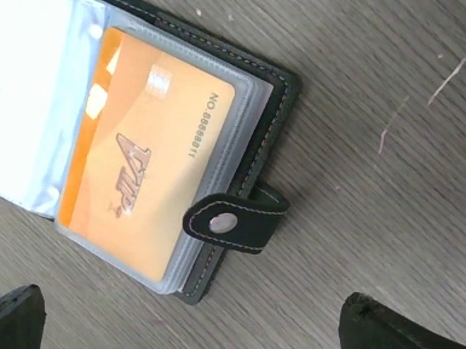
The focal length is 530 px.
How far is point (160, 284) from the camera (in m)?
0.215
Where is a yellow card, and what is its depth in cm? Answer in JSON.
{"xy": [157, 107], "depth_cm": 18.8}
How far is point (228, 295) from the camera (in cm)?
22.3
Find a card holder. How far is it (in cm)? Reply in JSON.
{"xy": [26, 19], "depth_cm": 19.6}
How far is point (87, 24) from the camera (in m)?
0.189
